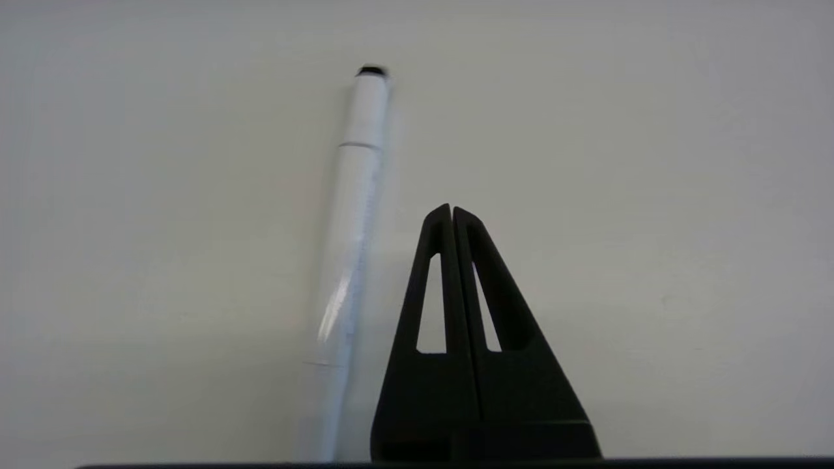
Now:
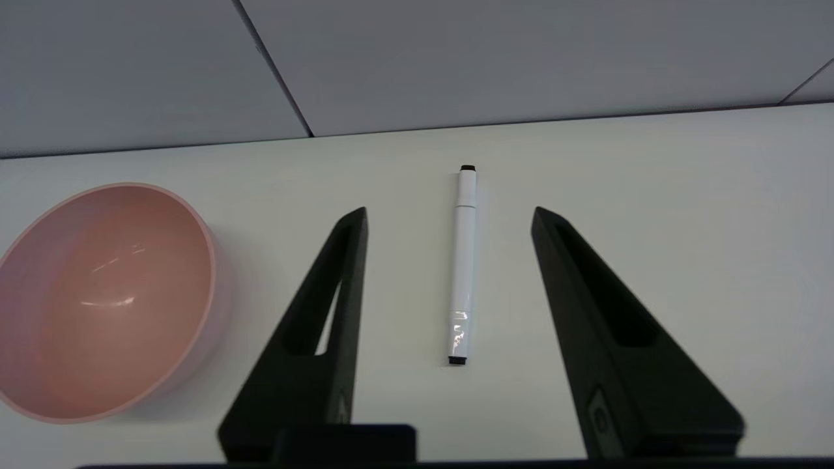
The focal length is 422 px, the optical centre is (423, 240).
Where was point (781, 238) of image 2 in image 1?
[743, 178]
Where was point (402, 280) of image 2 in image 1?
[62, 264]
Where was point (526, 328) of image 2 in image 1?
[289, 352]
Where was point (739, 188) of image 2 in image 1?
[679, 97]
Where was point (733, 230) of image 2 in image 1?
[669, 167]
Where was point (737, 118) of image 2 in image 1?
out of view
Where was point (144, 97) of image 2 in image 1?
out of view
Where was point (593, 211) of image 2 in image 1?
[435, 133]
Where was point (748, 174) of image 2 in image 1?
[695, 75]
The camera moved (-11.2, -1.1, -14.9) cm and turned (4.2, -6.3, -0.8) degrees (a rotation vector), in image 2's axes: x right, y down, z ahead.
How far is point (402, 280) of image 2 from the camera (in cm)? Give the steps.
Match in image 1: (62, 264)
Lens distortion: small
With the camera's turn undone = (62, 264) rotated by (-4.2, 6.3, 0.8) degrees = (133, 288)
Parallax in x = 133 - 402 = -269 px
Pixels from centre = 133 - 423 = -290 px
Depth = (focal length · move right - pixels from centre · move ahead) / parallax = (422 · (-11.2) - (-290) · (-14.9)) / (-269) = (-4726.4 - 4321) / (-269) = -9047.4 / (-269) = 33.6 cm
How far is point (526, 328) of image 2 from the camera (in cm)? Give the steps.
Match in image 1: (289, 352)
Lens distortion: small
With the camera's turn undone = (289, 352) rotated by (-4.2, 6.3, 0.8) degrees = (334, 381)
Parallax in x = 334 - 526 = -192 px
Pixels from centre = 334 - 423 = -89 px
Depth = (focal length · move right - pixels from centre · move ahead) / parallax = (422 · (-11.2) - (-89) · (-14.9)) / (-192) = (-4726.4 - 1326.1) / (-192) = -6052.5 / (-192) = 31.5 cm
